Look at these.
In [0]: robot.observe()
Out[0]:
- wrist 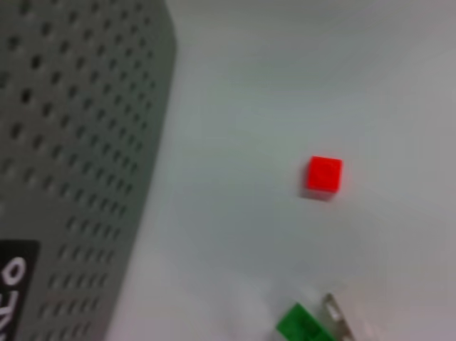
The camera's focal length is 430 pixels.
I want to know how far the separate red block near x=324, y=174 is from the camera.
216mm
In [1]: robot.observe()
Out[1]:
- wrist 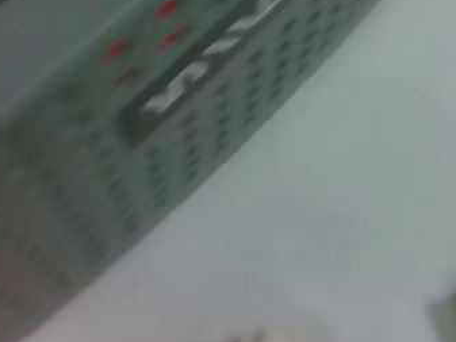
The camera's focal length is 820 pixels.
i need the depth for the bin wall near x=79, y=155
135mm
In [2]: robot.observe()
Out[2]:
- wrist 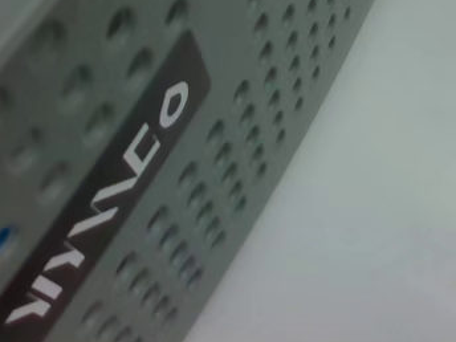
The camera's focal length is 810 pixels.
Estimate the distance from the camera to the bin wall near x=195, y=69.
137mm
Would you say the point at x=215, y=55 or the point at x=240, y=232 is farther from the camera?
The point at x=240, y=232
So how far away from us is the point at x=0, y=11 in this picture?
80mm
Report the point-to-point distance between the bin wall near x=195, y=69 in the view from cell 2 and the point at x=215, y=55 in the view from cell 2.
6mm
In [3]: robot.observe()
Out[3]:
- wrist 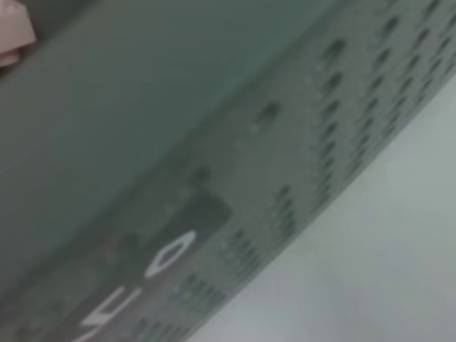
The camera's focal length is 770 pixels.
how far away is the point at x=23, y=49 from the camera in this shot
216mm
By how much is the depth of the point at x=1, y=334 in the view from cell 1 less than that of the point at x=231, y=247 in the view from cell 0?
33mm
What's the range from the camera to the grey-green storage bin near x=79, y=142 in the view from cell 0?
149mm
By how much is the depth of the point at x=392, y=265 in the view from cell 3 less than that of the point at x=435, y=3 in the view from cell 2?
59mm
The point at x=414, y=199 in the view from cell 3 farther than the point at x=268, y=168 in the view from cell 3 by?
97mm
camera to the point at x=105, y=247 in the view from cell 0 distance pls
184mm
